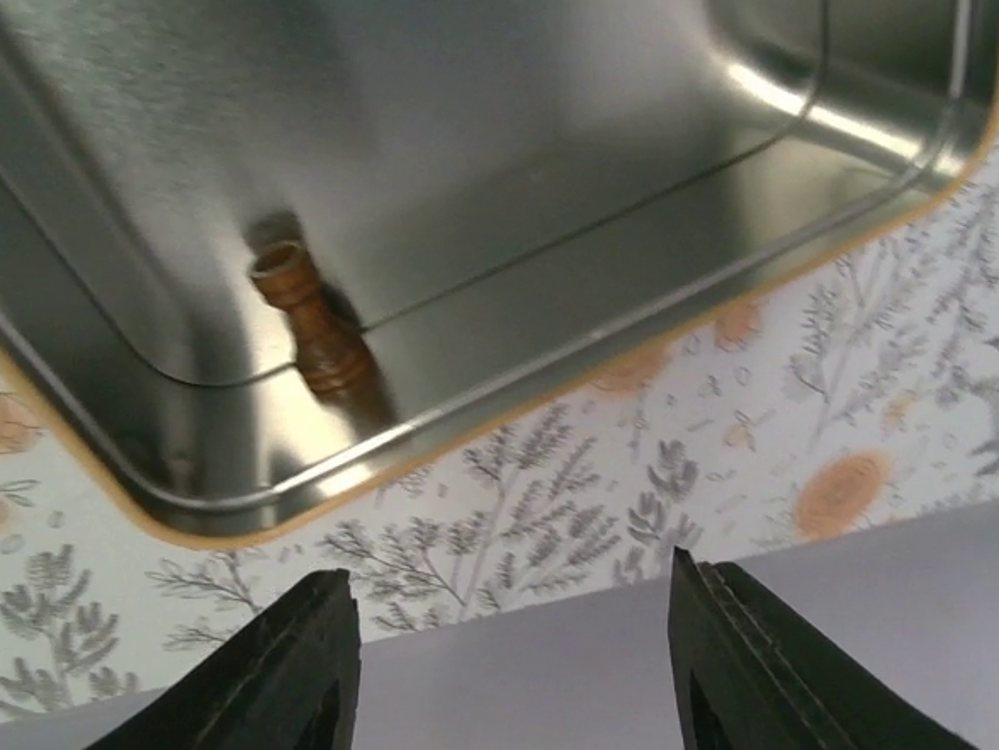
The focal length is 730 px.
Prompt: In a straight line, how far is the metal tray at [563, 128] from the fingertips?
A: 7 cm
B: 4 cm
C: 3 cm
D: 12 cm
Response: D: 12 cm

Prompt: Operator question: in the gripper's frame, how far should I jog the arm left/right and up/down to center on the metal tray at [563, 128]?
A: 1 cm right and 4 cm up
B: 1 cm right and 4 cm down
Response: A: 1 cm right and 4 cm up

